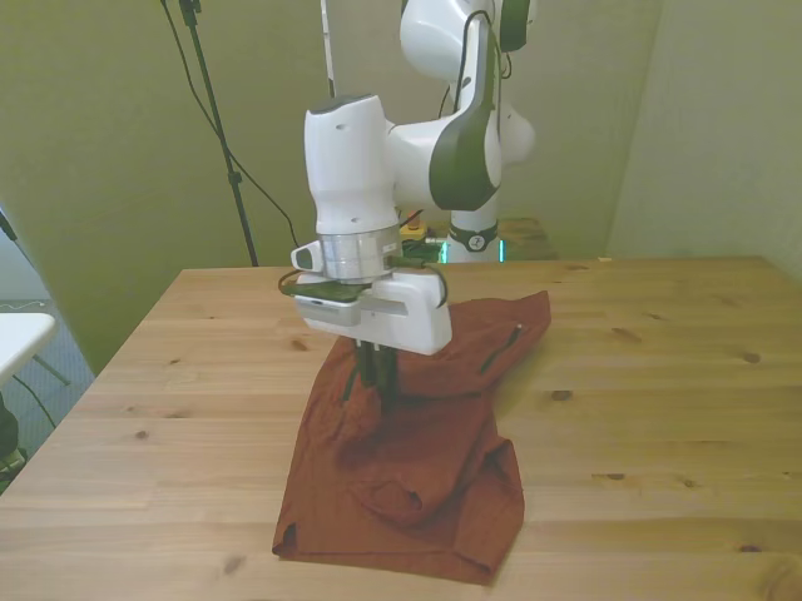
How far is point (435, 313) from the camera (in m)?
0.477
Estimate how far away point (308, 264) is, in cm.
54.0
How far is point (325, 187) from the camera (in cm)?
47.1
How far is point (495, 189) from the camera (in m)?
0.515
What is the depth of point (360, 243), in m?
0.481
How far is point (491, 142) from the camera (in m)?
0.498
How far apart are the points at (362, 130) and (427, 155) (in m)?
0.079
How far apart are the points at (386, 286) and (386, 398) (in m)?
0.150
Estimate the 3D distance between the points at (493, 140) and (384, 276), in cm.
17.6
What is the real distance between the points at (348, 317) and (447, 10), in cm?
38.8
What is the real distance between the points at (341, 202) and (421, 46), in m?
0.280
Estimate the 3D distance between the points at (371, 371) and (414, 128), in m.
0.270
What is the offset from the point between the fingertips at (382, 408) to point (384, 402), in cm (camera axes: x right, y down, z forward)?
0.2, -1.1, -1.6
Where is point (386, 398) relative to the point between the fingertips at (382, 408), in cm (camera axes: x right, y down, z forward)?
0.5, -1.5, -1.5
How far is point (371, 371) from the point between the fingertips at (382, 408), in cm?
5.6
